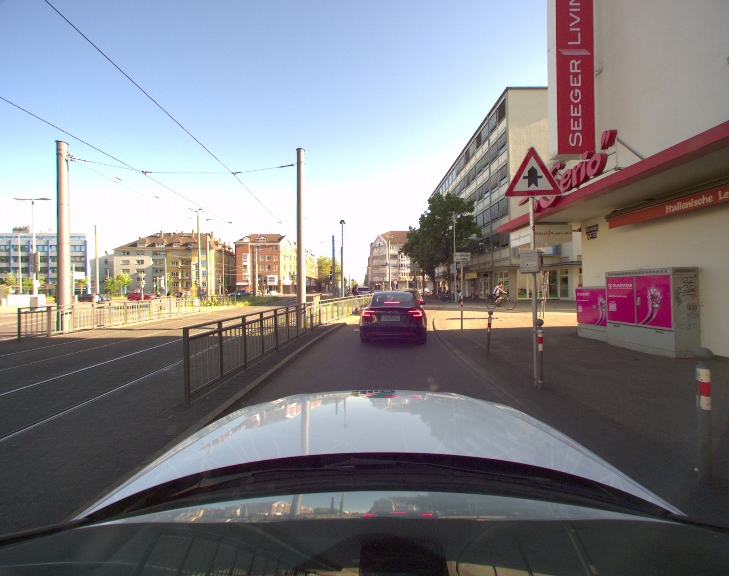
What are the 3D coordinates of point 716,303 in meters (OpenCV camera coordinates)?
(6.28, 0.31, 4.94)

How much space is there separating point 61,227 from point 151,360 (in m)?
7.76

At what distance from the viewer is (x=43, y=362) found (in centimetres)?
561

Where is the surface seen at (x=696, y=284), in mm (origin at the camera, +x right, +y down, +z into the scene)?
(6257, -42, 5224)

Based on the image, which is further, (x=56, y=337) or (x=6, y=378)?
(x=56, y=337)

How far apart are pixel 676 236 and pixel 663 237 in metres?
0.27

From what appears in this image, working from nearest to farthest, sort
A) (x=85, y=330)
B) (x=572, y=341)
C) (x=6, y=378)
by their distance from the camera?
1. (x=6, y=378)
2. (x=572, y=341)
3. (x=85, y=330)

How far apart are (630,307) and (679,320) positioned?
0.82 m

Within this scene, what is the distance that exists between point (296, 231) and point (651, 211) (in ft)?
31.2

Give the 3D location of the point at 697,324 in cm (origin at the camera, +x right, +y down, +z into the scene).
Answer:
(627, 71, 522)

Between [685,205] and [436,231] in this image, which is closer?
[685,205]

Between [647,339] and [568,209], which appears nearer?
[647,339]

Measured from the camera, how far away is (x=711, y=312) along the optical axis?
16.5ft

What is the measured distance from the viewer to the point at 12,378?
14.9 feet

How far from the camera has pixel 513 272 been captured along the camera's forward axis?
25.2 meters

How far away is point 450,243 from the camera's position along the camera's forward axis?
1174 inches

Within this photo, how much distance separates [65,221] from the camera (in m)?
9.29

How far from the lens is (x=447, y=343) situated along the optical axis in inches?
287

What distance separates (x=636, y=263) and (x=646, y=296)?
3.74 feet

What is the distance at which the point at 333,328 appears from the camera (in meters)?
9.57

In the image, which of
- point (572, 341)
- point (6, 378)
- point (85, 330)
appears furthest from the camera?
point (85, 330)

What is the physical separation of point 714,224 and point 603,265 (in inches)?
93.7

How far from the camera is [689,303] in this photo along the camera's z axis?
523 cm
